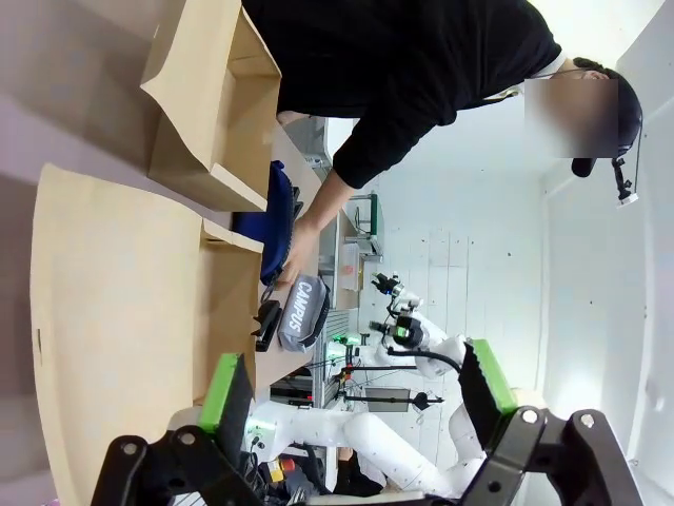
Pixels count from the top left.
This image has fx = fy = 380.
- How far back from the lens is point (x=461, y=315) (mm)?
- About 3302 mm.
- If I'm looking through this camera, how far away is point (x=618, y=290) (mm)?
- About 2166 mm.
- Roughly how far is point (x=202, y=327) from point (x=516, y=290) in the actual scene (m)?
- About 3.291 m.
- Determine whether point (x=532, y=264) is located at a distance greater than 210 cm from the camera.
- Yes.
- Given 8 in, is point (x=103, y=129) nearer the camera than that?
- No.
